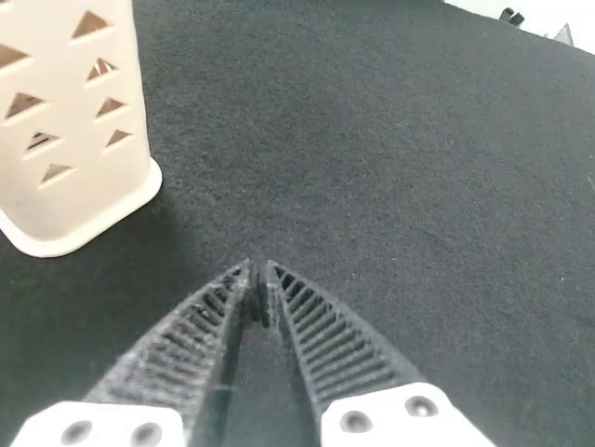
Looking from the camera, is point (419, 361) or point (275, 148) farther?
point (275, 148)

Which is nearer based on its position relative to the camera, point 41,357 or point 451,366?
point 41,357

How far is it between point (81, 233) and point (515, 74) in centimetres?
33.1

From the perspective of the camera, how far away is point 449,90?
0.307 meters

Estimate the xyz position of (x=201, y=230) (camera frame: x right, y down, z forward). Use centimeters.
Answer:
(-4.4, 0.6, 20.7)

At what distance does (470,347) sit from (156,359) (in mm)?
155

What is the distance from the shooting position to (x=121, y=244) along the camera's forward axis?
0.195 m

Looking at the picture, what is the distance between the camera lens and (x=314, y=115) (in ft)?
0.877

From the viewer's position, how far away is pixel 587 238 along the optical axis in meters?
0.248

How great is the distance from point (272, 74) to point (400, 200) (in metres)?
0.121

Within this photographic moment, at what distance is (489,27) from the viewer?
1.223 ft

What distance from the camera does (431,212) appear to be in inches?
9.40

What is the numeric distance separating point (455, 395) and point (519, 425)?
0.096 ft

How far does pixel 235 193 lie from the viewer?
8.77 inches

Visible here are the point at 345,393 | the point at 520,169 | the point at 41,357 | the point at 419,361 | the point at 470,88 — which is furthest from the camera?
the point at 470,88

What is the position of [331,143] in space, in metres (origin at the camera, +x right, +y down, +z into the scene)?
(0.024, -0.045, 0.256)

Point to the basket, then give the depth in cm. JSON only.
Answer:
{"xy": [73, 121], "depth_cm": 15.2}

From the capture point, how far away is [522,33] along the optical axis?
1.243ft
